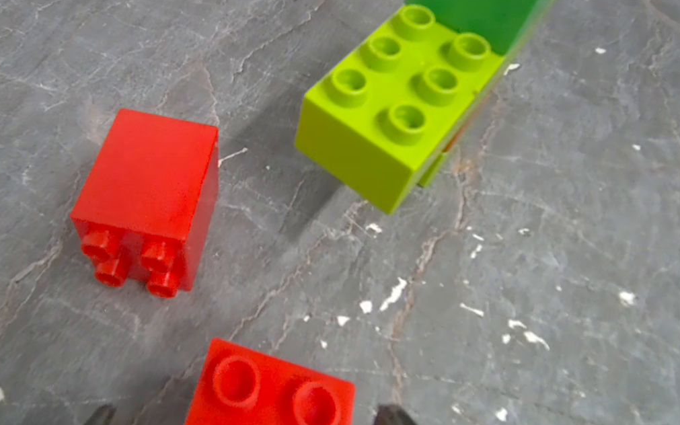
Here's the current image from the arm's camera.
How much farther off is the point at (x=2, y=280) than the point at (x=286, y=397)? Answer in a sentence.
How much farther the point at (x=2, y=280) is than the point at (x=286, y=397) from the camera: 3.2 cm.

camera to the point at (x=197, y=27) longer than camera to the point at (x=439, y=243)?
Yes.

Camera-to-point at (x=673, y=351) range? Answer in a sentence.
In camera coordinates, the point at (x=673, y=351) has a depth of 16.7 cm.

Estimate how far from the lens the point at (x=670, y=289) is. Answer in a sentence.
The picture puts the point at (x=670, y=289) at a depth of 17.9 cm.

Work out how far the point at (x=439, y=243) is from the point at (x=467, y=145). Answer in a sentence.
The distance of the point at (x=439, y=243) from the point at (x=467, y=145) is about 4.7 cm.

Tell me the distance from the viewpoint to the point at (x=467, y=145). Answer in a sentence.
The point at (x=467, y=145) is at a depth of 19.4 cm.

In three-dimensional space, how far apart are the point at (x=197, y=27) and the point at (x=670, y=289)? Answer in a sentence.
The straight-line distance between the point at (x=197, y=27) and the point at (x=670, y=289) is 20.5 cm.

